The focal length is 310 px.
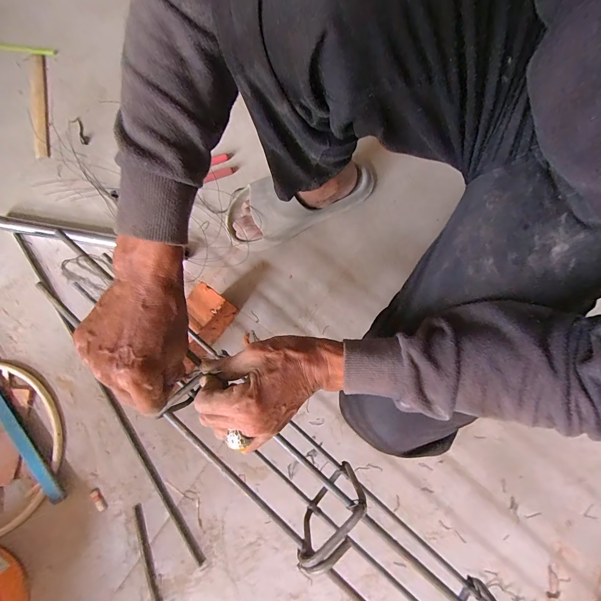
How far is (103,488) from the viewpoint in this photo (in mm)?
483

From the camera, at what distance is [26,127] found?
592 millimetres

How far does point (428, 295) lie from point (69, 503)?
0.602 meters

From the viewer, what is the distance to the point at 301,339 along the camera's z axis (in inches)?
11.56

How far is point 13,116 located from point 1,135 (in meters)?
0.046

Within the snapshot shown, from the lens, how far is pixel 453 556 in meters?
0.469

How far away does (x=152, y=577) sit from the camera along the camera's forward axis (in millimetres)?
458

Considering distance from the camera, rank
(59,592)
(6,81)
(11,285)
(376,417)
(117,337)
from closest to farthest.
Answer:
(117,337), (376,417), (59,592), (11,285), (6,81)

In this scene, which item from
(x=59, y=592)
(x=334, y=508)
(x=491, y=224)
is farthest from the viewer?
(x=59, y=592)

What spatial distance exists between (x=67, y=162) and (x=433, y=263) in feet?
2.137

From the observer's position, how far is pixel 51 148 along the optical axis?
1.899ft

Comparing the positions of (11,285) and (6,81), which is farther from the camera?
(6,81)

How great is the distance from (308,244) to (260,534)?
1.551 ft

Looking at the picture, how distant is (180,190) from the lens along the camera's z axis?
9.47 inches

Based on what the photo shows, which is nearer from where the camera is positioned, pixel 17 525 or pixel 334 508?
pixel 334 508

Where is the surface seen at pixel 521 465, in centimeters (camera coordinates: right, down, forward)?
(34.9, 26.0, 48.9)

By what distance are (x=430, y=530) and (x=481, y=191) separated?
1.614ft

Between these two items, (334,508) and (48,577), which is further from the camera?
(48,577)

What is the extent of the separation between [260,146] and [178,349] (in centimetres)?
47.9

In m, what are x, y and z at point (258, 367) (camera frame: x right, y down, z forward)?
(-0.038, 0.059, 0.275)

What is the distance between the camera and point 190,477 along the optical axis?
48.6 centimetres

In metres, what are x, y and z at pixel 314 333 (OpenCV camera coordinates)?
(0.024, 0.057, 0.539)

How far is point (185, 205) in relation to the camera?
249 mm
